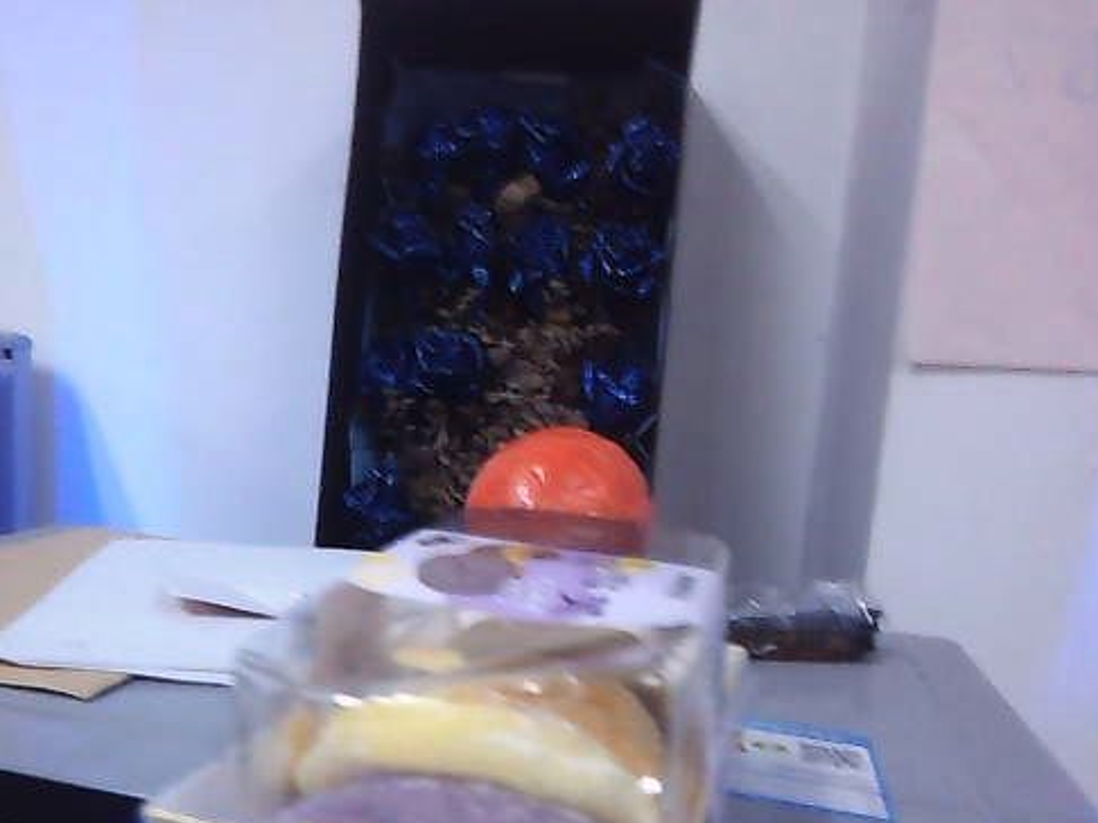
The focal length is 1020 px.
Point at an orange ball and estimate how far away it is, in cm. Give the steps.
Position in the image: (561, 471)
Opposite edges: (485, 464), (642, 478)
Apparent size = √((642 - 485)² + (478 - 464)²) = 158 px
Physical size ≈ 6.2 cm
Depth = focal length × physical size / apparent size = 1020 × 6.2 / 158 = 40.0 cm
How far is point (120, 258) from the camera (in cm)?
83.4
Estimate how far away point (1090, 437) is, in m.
0.533
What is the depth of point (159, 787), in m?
0.235
